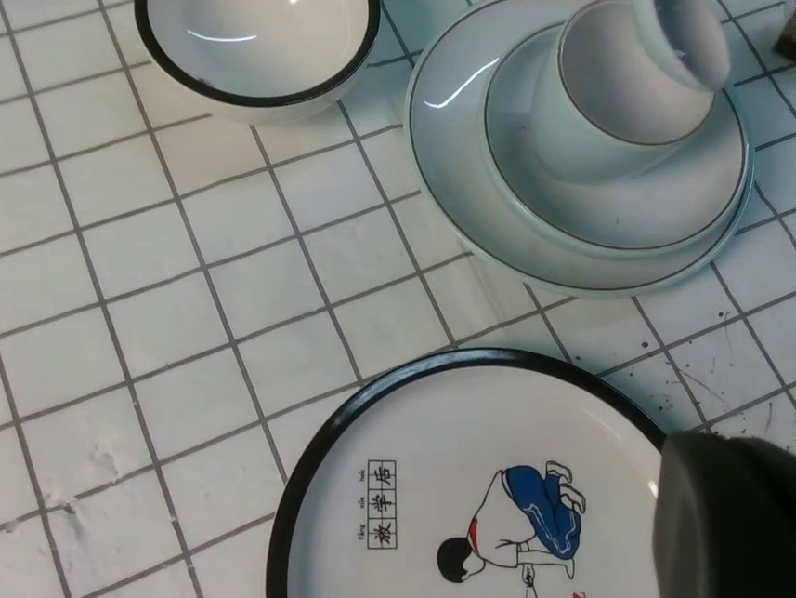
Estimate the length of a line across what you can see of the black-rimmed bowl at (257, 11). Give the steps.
Real span ≈ 11.2 cm
Opposite edges: (136, 26), (379, 26)
Span in pixels = 379 - 136 = 243 px
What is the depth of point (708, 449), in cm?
10.8
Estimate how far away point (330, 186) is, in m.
0.423
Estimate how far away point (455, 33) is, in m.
0.445
